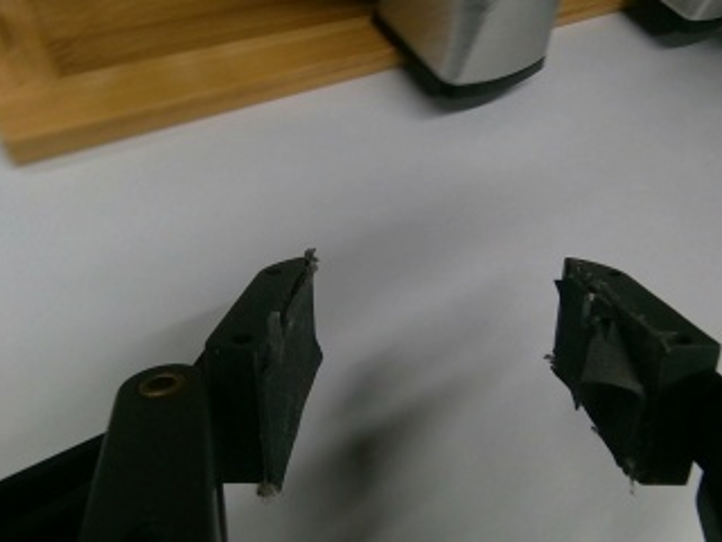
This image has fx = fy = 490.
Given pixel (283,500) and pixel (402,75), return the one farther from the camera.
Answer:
pixel (402,75)
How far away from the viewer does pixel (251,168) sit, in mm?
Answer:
159
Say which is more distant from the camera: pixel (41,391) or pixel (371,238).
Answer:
pixel (371,238)
